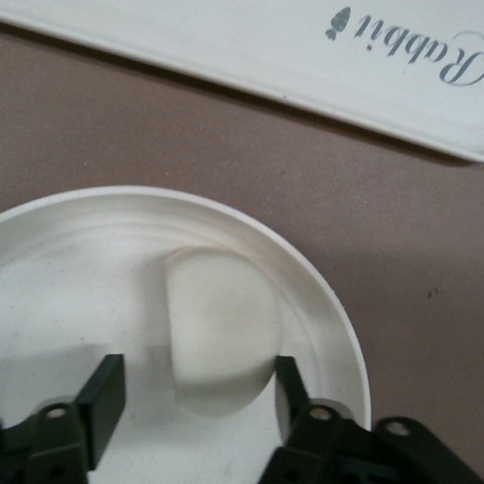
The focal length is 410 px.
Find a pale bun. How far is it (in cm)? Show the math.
Position in the image: (221, 332)
Edge pixels: (220, 250), (232, 411)
Apparent size = √((232 − 220)² + (411 − 250)²) = 161 px
True size ≈ 5.8 cm
Depth = focal length × true size ÷ apparent size = 410 × 5.8 ÷ 161 = 14.8 cm
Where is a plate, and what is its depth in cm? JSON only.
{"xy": [12, 295], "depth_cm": 16.1}
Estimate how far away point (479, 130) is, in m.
0.198
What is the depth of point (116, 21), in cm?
16.2
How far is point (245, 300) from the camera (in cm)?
14.6
